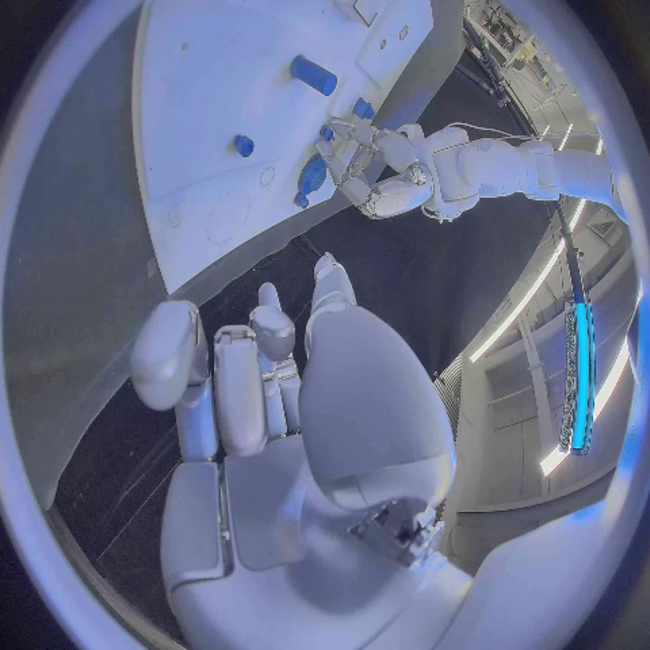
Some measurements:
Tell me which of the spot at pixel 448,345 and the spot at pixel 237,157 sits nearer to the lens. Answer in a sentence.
The spot at pixel 237,157 is in front.

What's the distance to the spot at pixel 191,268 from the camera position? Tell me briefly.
Approximately 18.9 cm.

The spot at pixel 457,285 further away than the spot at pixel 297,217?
Yes.

